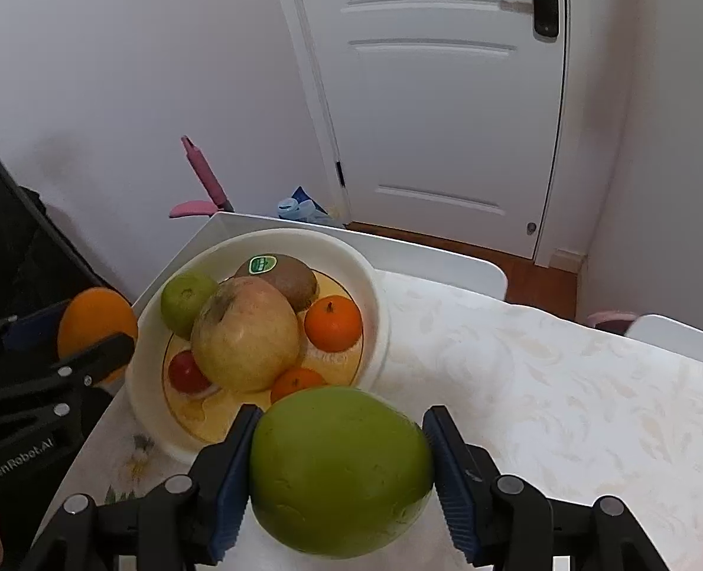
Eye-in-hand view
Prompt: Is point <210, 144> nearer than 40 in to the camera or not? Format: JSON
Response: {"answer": true}

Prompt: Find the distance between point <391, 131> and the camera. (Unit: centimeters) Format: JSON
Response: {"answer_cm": 111.7}

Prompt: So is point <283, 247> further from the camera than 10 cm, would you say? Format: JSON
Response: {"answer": true}

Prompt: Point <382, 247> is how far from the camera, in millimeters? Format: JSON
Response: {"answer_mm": 274}

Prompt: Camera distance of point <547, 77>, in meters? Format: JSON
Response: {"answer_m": 0.748}

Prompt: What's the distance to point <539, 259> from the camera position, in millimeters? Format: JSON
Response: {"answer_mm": 1209}

